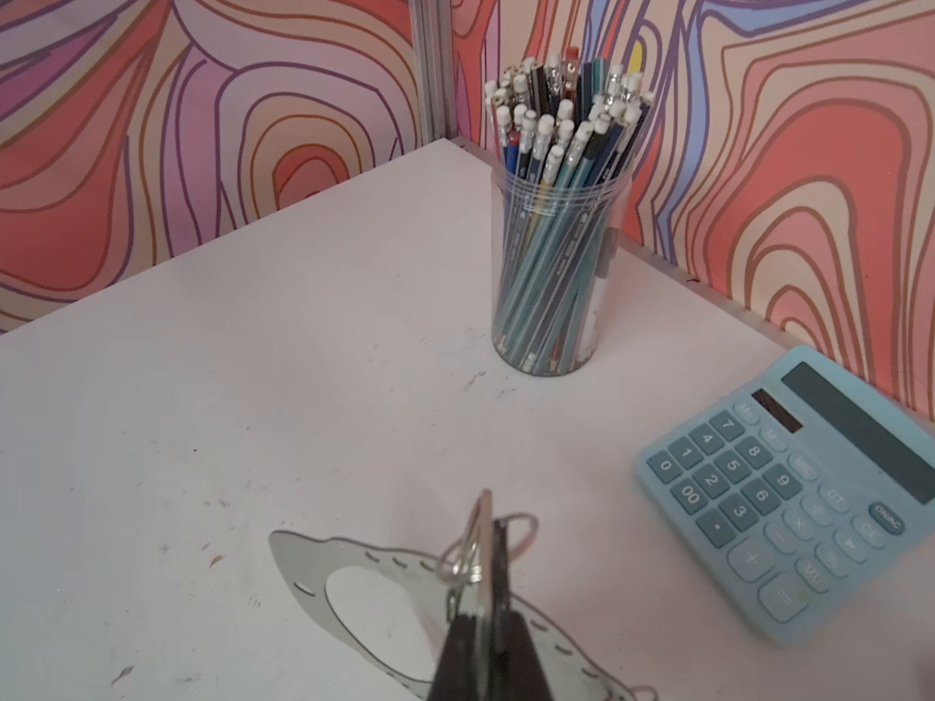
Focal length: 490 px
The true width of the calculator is 156 mm.
